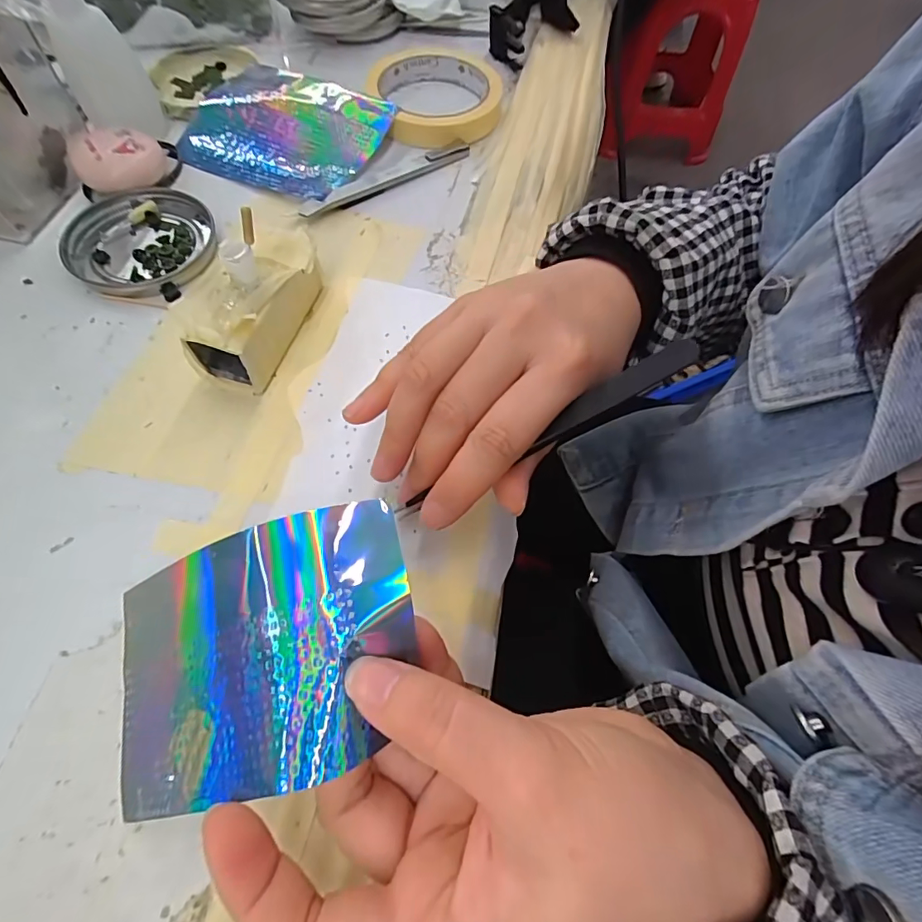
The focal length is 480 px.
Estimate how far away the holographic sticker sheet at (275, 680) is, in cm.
15.3
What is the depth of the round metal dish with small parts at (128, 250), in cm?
27.2
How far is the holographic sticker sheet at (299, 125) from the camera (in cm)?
32.1
